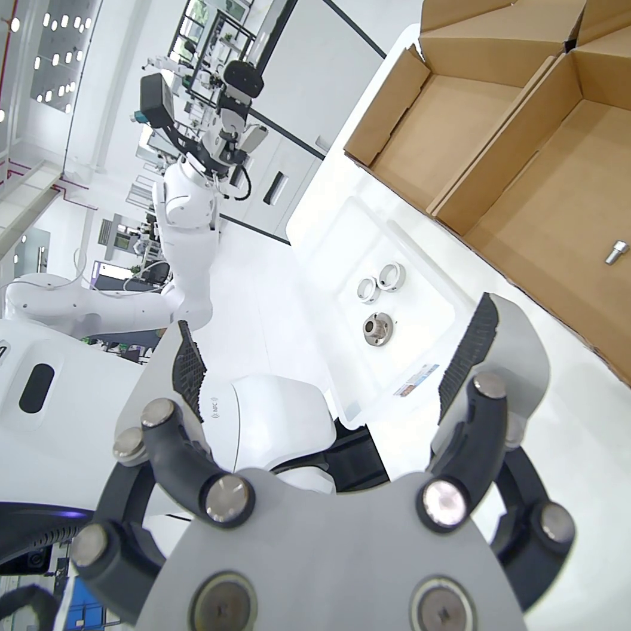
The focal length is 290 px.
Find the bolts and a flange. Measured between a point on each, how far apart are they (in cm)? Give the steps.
Bolts: at (617, 250), depth ~ 23.9 cm
Flange: at (377, 326), depth ~ 44.2 cm
Gap in the image plane ~ 21.3 cm
Depth gap = 44.2 - 23.9 = 20.3 cm
Distance = sqrt(gap in the image plane**2 + depth gap**2) = sqrt(21.3**2 + 20.3**2) = 29.4 cm
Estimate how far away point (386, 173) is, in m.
0.554
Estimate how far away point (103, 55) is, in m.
4.559
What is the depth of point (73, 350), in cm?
39.0
